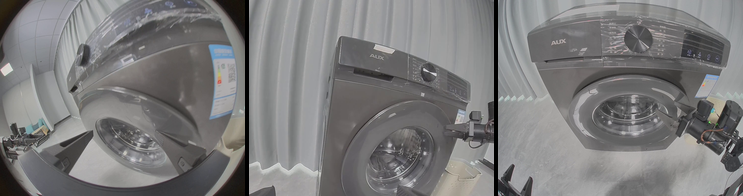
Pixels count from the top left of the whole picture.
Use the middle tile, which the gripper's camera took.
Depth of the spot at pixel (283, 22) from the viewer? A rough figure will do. around 69cm
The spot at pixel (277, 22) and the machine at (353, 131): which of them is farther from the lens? the spot at pixel (277, 22)
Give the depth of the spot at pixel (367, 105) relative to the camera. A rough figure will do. around 38cm
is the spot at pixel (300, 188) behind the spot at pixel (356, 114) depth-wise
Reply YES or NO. YES
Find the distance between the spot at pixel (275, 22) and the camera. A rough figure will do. around 65cm
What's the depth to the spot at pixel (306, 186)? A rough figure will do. around 66cm
